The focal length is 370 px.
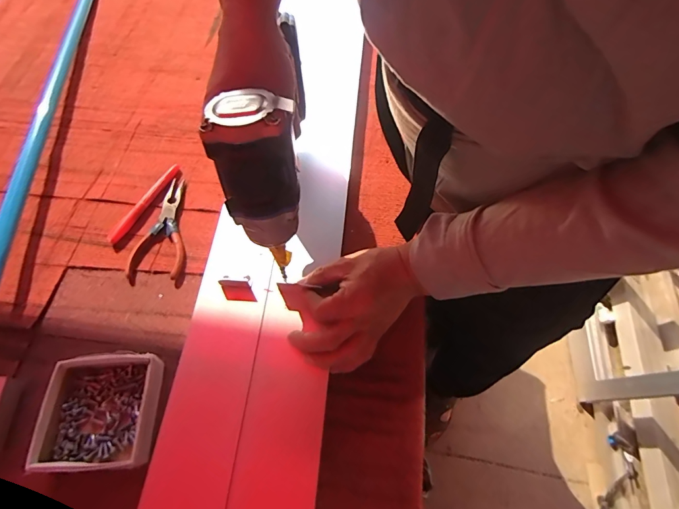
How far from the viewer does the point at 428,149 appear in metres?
0.31

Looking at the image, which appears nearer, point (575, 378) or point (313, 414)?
point (313, 414)

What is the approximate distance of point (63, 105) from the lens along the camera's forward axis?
1.891ft

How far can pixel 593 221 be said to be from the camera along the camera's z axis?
9.84 inches

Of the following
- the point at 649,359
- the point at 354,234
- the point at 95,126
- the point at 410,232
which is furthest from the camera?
the point at 649,359

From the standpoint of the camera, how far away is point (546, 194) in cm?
28.3

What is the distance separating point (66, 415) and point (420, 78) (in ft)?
1.50

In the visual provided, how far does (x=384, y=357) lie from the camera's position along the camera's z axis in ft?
1.33

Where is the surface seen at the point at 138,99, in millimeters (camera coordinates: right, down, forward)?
(-309, -238, 577)

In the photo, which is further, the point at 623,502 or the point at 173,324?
the point at 623,502

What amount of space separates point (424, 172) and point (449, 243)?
68 mm

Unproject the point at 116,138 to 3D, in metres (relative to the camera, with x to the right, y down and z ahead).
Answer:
(-0.325, -0.169, 0.546)

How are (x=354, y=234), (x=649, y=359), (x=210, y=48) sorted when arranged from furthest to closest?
(x=649, y=359) > (x=210, y=48) > (x=354, y=234)

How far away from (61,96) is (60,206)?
20.7cm

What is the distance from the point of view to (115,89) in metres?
0.59

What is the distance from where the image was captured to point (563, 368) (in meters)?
1.06

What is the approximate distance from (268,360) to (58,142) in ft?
1.52

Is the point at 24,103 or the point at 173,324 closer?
the point at 173,324

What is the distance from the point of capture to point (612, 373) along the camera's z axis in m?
1.02

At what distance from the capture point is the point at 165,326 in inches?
16.83

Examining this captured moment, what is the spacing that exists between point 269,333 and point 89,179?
0.35 metres

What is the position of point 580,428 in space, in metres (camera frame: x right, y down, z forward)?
(0.630, 0.454, 0.979)

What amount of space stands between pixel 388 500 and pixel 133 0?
0.90 meters
